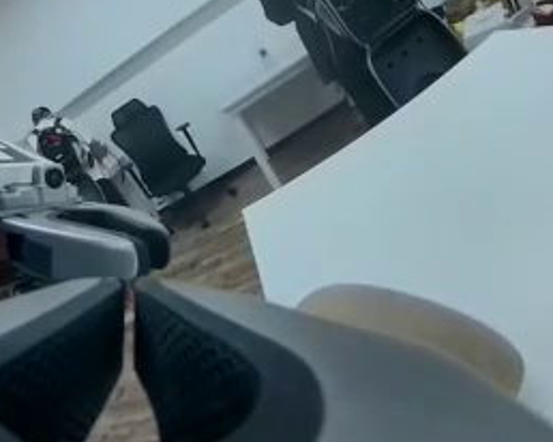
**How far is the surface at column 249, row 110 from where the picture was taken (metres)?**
~2.76 m

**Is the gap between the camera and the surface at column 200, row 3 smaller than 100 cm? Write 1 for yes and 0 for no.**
0

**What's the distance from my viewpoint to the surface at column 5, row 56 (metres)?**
~1.93 m

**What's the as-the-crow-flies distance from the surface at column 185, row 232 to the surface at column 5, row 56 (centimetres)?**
~233 cm

